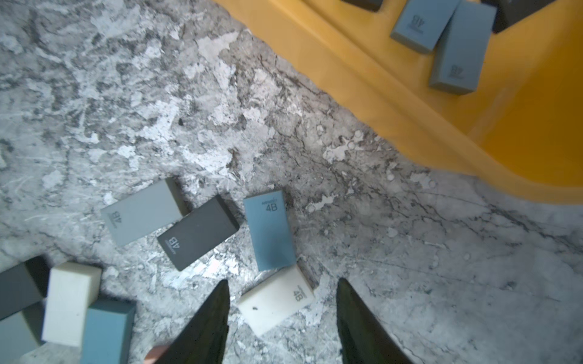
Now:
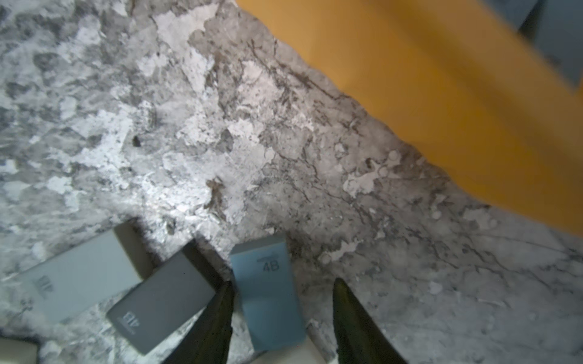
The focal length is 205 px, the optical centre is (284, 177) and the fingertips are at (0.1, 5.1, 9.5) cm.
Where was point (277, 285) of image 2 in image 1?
[276, 222]
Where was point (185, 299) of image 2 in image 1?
[214, 231]
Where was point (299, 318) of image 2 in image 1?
[292, 250]
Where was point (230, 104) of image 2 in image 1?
[245, 97]
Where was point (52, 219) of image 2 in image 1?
[119, 176]
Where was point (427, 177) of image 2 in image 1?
[382, 150]
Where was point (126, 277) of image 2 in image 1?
[172, 213]
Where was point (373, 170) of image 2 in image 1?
[344, 144]
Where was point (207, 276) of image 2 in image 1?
[229, 216]
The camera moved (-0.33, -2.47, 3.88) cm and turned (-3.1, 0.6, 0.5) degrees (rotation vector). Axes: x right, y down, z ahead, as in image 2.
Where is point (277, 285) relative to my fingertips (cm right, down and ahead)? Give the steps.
Match in image 1: (276, 222)
Lens distortion: small
Without the rotation = (276, 222) rotated by (3.1, -0.6, -0.5) degrees = (274, 211)
Parallax in y = 211 - 285 = -74 px
Pixels from centre = 211 - 177 = 34 px
Depth = (focal length × move down - pixels from centre × move ahead) / parallax = (205 × (-2.47) - 34 × 3.88) / (-74) = (-506.35 - 131.92) / (-74) = -638.27 / (-74) = 8.6 cm
Right of the camera ≈ -0.3 cm
Down from the camera ≈ 4.3 cm
From the fingertips = (right, down, depth) - fingertips = (-0.3, 4.3, 8.6) - (0.1, 5.1, 9.5) = (-0.4, -0.8, -0.9) cm
Would closing now pinch that exact spot? maybe
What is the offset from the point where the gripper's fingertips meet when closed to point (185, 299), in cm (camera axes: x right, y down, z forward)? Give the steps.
Match in image 1: (214, 231)
Lens distortion: small
Without the rotation = (214, 231) rotated by (3.1, -0.6, -0.5) degrees = (213, 220)
Parallax in y = 220 - 299 = -79 px
Pixels from centre = 220 - 177 = 43 px
Depth = (focal length × move down - pixels from centre × move ahead) / parallax = (205 × (-2.47) - 43 × 3.88) / (-79) = (-506.35 - 166.84) / (-79) = -673.19 / (-79) = 8.5 cm
Right of the camera ≈ -4.1 cm
Down from the camera ≈ 4.8 cm
From the fingertips = (right, down, depth) - fingertips = (-4.1, 4.8, 8.5) - (0.1, 5.1, 9.5) = (-4.2, -0.3, -1.0) cm
Would closing now pinch that exact spot? maybe
